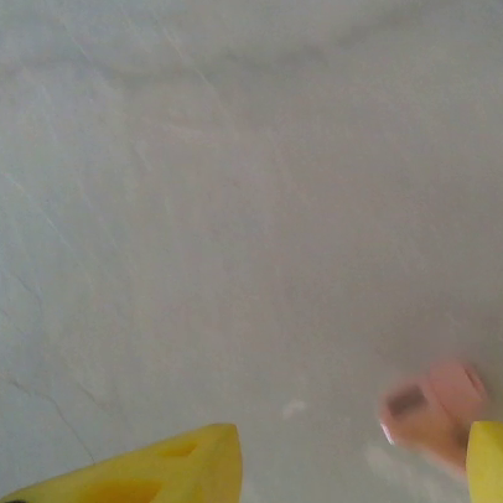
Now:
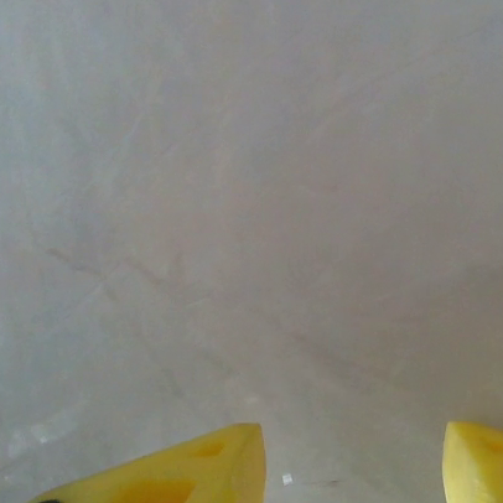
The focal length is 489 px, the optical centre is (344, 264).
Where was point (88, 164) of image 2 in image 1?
[41, 312]
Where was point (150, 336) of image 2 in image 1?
[95, 450]
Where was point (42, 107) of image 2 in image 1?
[3, 266]
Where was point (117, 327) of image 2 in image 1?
[67, 444]
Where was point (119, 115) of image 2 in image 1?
[65, 276]
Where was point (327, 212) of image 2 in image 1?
[220, 349]
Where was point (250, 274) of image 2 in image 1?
[170, 396]
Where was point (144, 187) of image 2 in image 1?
[86, 330]
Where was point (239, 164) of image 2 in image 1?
[157, 314]
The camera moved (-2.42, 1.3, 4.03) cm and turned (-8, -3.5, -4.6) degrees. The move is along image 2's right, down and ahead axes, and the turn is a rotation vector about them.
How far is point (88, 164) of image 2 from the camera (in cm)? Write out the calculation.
Match in image 1: (41, 312)
Lens distortion: small
Corrected for the turn = (41, 312) rotated by (8, 3.5, 4.6) degrees = (81, 221)
Shift in y = 221 - 164 = 57 px
Pixels from centre = 221 - 264 = -43 px
Depth = (focal length * move down - pixels from centre * move ahead) / shift = (489 * 1.3 - (-43) * 4.03) / 57 = (635.7 - (-173.29)) / 57 = 808.99 / 57 = 14.2 cm
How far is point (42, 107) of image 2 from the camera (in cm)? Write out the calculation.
Match in image 1: (3, 266)
Lens distortion: small
Corrected for the turn = (3, 266) rotated by (8, 3.5, 4.6) degrees = (45, 173)
Shift in y = 173 - 107 = 66 px
Pixels from centre = 173 - 264 = -91 px
Depth = (focal length * move down - pixels from centre * move ahead) / shift = (489 * 1.3 - (-91) * 4.03) / 66 = (635.7 - (-366.73)) / 66 = 1002.43 / 66 = 15.2 cm
